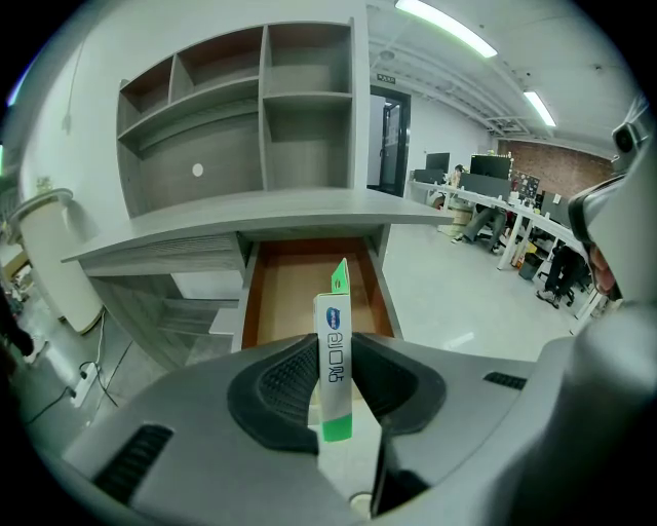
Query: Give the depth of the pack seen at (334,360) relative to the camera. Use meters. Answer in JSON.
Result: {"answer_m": 0.103}
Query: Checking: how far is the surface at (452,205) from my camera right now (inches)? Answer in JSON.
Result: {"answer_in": 85.2}
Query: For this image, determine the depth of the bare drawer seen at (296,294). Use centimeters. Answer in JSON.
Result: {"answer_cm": 24.7}
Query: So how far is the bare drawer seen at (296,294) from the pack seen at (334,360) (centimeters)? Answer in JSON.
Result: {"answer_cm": 15.7}
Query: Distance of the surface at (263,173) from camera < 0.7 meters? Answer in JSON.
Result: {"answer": true}
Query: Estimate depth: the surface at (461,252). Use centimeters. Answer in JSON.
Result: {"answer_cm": 177.7}
